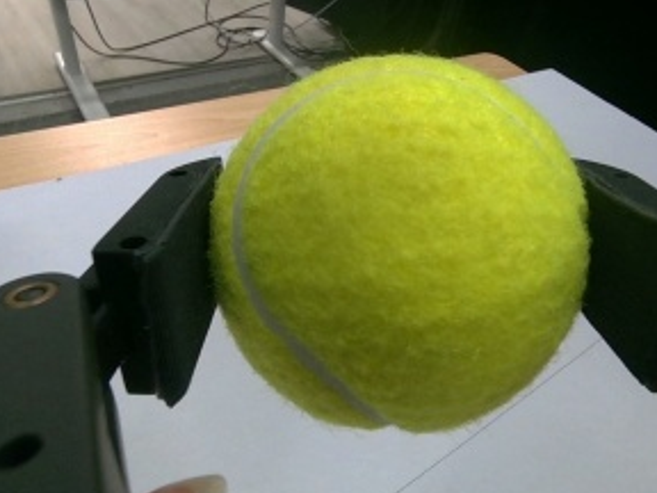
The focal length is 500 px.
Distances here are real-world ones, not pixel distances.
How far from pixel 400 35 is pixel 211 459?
72.26 inches

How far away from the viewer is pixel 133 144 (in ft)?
1.465

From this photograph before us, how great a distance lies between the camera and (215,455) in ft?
0.803

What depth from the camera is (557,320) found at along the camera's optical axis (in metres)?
0.085

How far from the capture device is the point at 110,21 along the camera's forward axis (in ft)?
6.989

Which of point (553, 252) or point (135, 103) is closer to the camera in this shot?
point (553, 252)

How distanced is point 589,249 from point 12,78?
80.66 inches

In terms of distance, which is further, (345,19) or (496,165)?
(345,19)

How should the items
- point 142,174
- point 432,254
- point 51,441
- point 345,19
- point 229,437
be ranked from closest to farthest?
point 51,441 → point 432,254 → point 229,437 → point 142,174 → point 345,19

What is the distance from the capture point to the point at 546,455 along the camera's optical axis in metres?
0.262

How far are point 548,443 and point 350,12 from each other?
79.51 inches

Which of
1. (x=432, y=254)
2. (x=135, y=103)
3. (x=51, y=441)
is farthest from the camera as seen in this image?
(x=135, y=103)

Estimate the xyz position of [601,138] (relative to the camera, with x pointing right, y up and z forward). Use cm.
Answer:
(30.4, 12.1, 52.8)

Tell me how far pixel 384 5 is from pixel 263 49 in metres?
0.577

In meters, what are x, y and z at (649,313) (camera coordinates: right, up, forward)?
(0.054, -0.011, 0.080)

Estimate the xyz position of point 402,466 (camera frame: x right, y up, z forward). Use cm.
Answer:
(3.8, -11.1, 25.0)

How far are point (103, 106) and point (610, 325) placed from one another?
68.90 inches

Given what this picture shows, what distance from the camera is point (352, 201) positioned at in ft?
0.254

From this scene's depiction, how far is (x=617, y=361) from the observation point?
0.312 metres

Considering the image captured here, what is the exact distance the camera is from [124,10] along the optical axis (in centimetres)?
222.7

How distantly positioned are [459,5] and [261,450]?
158.6cm

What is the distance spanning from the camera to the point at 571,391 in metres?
0.292

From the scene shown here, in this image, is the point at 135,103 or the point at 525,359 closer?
the point at 525,359
